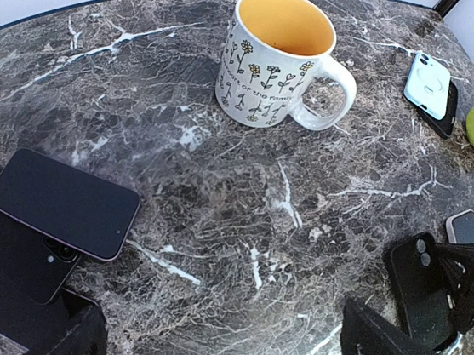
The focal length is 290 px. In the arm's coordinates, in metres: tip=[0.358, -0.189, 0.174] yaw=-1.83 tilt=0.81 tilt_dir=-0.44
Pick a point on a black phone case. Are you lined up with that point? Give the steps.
Black phone case: at (19, 249)
Going straight down, the gripper lands at: (190, 298)
Gap right in the picture ≈ -0.158 m
Gap up in the picture ≈ 0.031 m
Picture right, in the arm's axes = (cos(yaw), sin(yaw)) = (cos(-1.83), sin(-1.83)) = (-0.256, -0.967)
Picture up, in the arm's axes = (-sin(yaw), cos(yaw)) = (0.967, -0.256)
Move = gap right · picture right + gap up · picture up = -0.158 · (-0.256, -0.967) + 0.031 · (0.967, -0.256) = (0.070, 0.145) m
Target = tip + move = (0.358, -0.189) + (0.070, 0.145) = (0.428, -0.044) m
Length of the move = √(0.070² + 0.145²) = 0.161 m
Lined up (within 0.02 m)? 0.161 ≥ 0.02, so no
